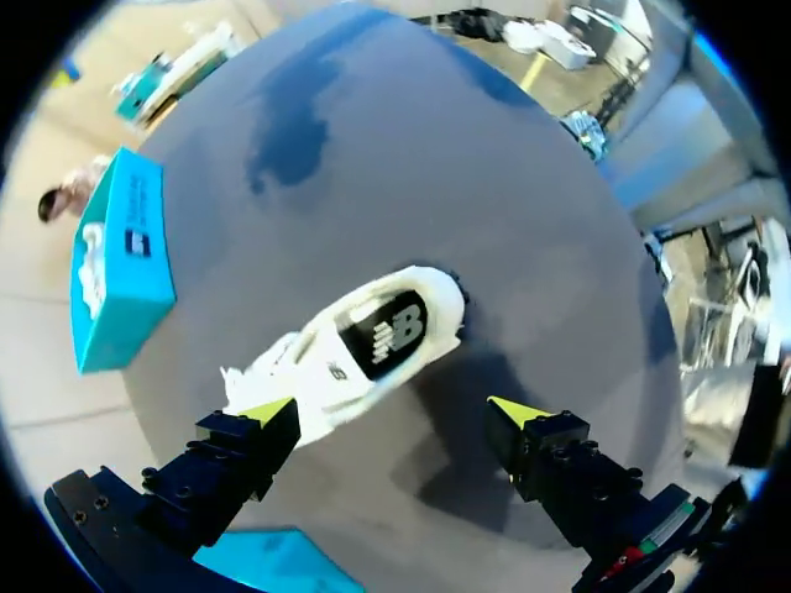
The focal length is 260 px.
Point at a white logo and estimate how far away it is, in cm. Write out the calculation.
Pixel: (393, 336)
Edge pixels: (373, 347), (420, 316)
Size in the image = sqrt((420 - 373)^2 + (347 - 316)^2) = 56 px
True size: about 4.9 cm
Distance from the camera = focal length * true size / size in the image = 260 * 4.9 / 56 = 22.8 cm
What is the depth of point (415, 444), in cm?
25.7
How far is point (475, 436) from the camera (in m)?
0.250
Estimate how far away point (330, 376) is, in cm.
18.2
